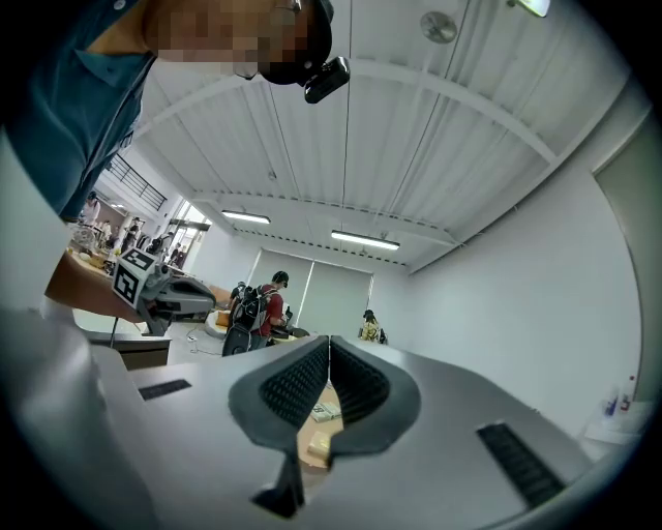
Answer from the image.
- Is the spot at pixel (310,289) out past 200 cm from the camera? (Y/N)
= Y
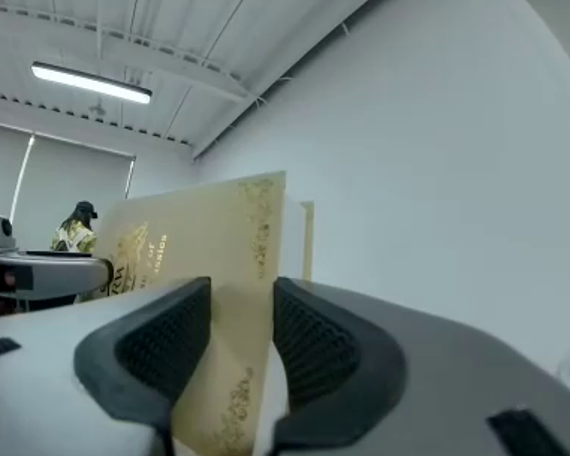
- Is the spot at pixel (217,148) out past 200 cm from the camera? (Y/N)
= Y
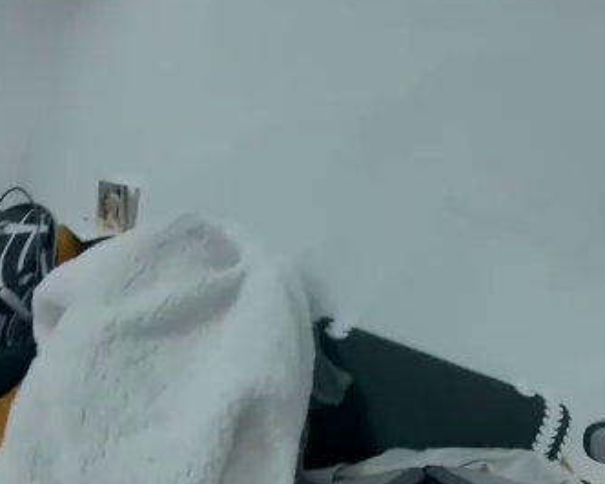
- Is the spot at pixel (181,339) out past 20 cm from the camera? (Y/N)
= Y
